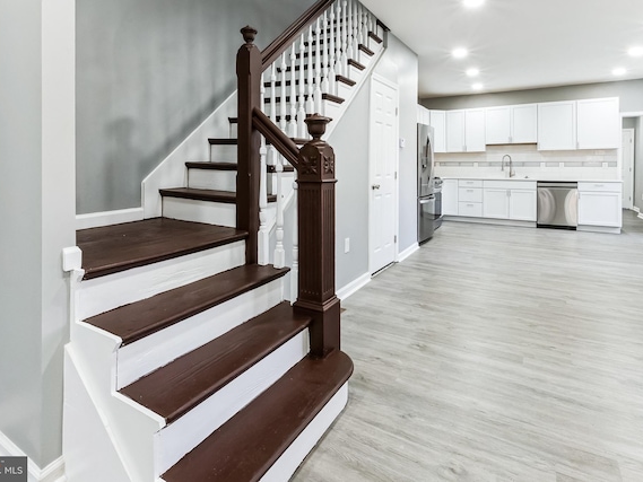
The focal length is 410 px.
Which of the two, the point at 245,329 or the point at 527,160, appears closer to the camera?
the point at 245,329

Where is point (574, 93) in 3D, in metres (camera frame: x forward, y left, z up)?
(7.58, -4.55, 2.67)

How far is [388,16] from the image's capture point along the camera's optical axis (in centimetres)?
416

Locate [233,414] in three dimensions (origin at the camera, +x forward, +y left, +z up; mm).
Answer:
(1530, 328, -647)

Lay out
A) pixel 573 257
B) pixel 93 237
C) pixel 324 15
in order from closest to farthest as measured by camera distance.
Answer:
pixel 93 237 → pixel 324 15 → pixel 573 257

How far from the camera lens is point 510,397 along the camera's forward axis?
2063 millimetres

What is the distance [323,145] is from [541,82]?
23.2 ft

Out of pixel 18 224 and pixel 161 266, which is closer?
pixel 18 224

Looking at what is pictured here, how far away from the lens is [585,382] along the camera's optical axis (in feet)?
7.26

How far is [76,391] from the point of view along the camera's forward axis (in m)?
1.39

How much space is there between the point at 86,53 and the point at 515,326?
3.27 metres

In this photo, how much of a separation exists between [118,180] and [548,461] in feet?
8.66

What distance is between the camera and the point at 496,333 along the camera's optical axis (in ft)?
9.41

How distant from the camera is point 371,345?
2.64 meters

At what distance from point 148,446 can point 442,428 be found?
1213 mm

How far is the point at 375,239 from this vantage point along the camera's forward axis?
14.2 feet

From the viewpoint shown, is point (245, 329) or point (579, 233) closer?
point (245, 329)

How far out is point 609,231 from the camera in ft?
23.5

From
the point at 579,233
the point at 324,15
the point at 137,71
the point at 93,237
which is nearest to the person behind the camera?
the point at 93,237

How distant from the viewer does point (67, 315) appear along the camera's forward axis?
56.2 inches

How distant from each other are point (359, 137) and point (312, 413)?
2.79 m

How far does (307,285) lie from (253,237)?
0.46 meters

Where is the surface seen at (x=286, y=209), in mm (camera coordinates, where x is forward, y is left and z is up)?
(2756, 235, 212)
